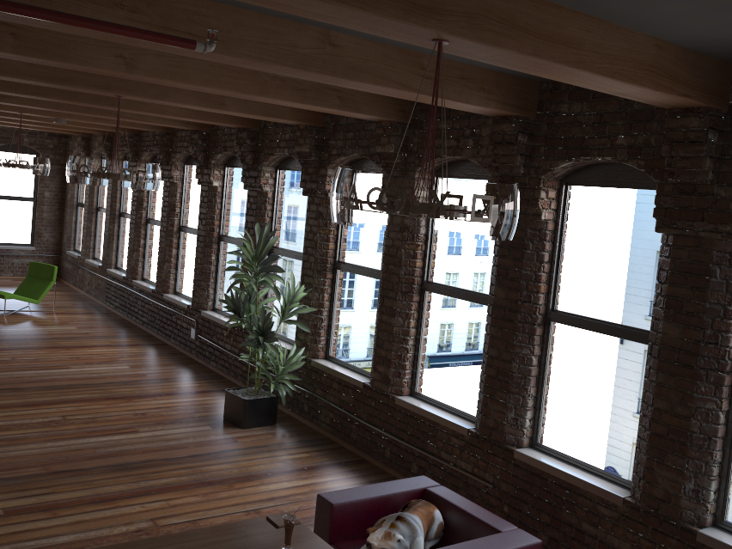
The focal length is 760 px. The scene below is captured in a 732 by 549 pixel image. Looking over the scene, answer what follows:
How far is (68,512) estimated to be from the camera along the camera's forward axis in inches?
217

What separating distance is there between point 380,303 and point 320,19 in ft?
14.1

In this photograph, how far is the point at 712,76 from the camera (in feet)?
13.7

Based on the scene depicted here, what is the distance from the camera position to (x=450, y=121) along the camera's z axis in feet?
20.5

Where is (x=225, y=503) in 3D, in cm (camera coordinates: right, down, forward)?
(-107, 175, 591)

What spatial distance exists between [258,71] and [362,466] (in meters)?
3.59

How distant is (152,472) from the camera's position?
21.0ft

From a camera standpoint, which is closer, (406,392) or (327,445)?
(406,392)

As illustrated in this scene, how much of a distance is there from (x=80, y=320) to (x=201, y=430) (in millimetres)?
5891

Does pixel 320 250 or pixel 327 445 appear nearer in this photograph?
pixel 327 445

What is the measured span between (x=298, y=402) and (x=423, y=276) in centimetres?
236

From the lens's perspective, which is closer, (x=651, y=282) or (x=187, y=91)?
(x=651, y=282)

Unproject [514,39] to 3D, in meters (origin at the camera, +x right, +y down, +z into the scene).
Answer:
(0.65, -1.02, 3.28)

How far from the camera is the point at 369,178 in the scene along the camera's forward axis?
2.95 meters

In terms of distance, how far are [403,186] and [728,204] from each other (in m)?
2.39

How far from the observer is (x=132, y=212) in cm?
1291

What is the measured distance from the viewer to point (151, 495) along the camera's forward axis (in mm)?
5937

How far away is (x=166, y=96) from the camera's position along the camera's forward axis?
6885 millimetres

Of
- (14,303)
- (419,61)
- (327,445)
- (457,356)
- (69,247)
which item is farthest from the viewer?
(69,247)

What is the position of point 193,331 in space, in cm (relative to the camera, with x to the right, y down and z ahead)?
(-236, 77, 1050)

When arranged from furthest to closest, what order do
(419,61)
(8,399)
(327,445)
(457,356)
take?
(8,399) > (327,445) > (457,356) > (419,61)

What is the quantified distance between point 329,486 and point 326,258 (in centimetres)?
249

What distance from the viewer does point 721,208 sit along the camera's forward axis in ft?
14.2
